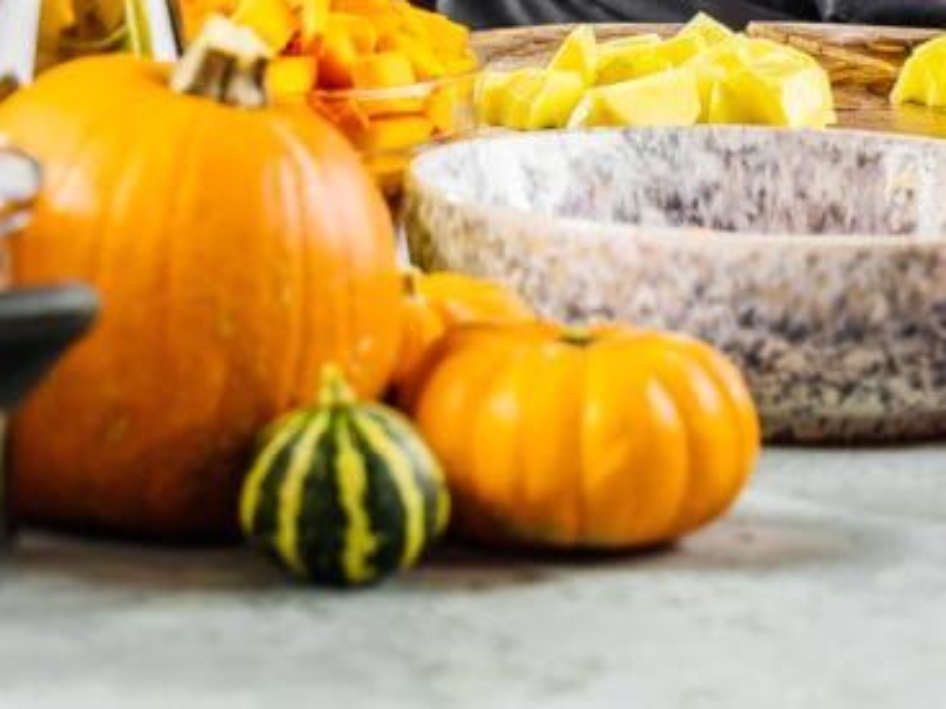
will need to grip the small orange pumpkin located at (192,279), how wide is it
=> The small orange pumpkin located at (192,279): about 0.09 meters.
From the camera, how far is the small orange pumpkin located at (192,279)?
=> Looks like 1.19 meters.
